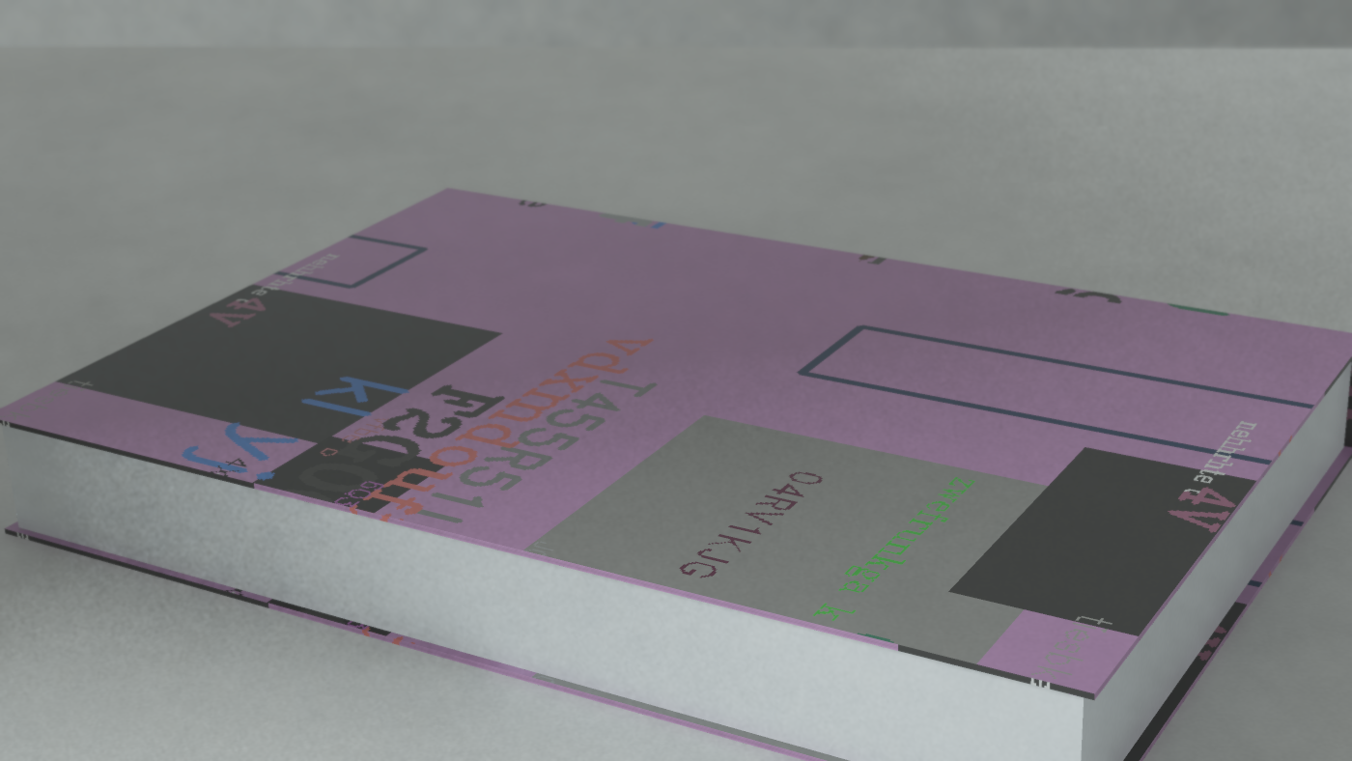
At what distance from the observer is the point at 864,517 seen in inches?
13.24

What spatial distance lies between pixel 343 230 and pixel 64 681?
209 millimetres

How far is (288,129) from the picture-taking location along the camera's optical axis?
615 mm

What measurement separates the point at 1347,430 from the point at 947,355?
0.075 meters

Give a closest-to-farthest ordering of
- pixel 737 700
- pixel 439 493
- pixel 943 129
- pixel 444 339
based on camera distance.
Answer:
1. pixel 737 700
2. pixel 439 493
3. pixel 444 339
4. pixel 943 129

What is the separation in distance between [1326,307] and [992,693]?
0.203 m

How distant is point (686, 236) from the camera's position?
0.456 metres

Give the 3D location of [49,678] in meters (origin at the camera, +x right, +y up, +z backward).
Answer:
(-0.097, -0.046, -0.345)

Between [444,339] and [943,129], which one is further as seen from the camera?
[943,129]

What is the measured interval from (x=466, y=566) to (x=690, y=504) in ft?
0.116

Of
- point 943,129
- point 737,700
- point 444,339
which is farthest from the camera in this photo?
point 943,129

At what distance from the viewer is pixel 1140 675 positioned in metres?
0.313

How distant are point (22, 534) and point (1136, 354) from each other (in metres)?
0.197

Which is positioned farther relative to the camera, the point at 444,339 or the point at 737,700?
the point at 444,339

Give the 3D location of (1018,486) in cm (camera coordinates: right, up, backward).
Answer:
(5.3, -1.6, -34.4)

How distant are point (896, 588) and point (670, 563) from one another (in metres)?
0.033

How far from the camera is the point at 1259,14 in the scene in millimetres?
3586

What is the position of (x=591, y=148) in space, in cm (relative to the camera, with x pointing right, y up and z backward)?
(-2.2, 6.2, -59.0)

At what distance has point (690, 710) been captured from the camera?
32.7 cm

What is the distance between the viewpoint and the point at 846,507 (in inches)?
13.37

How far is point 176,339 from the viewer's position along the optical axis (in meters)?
0.413

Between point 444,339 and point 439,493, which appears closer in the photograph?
point 439,493

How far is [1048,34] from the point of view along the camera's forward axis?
3.571 m
